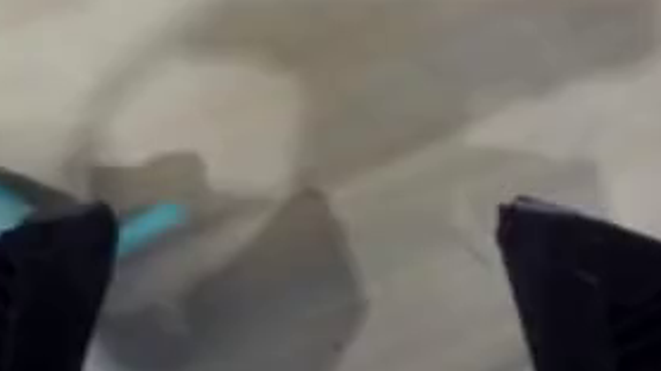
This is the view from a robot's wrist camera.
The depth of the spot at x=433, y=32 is 0.315 meters.
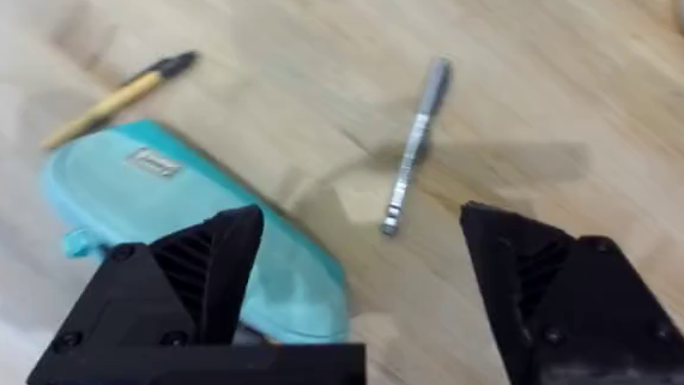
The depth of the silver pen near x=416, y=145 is 0.338 meters.
